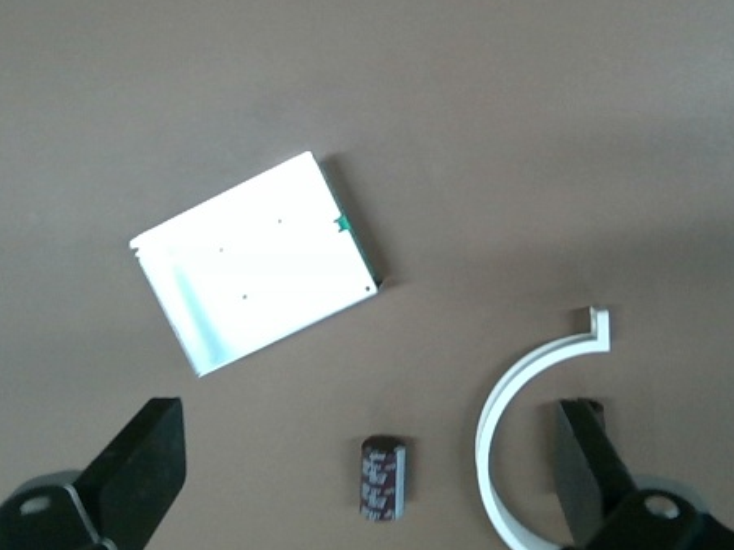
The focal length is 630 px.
**Where in the image do you see a capacitor, and how far from the camera (in mm)? If something is missing from the image, reply "absent".**
(383,475), 409 millimeters

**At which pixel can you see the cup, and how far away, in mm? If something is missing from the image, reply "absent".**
absent

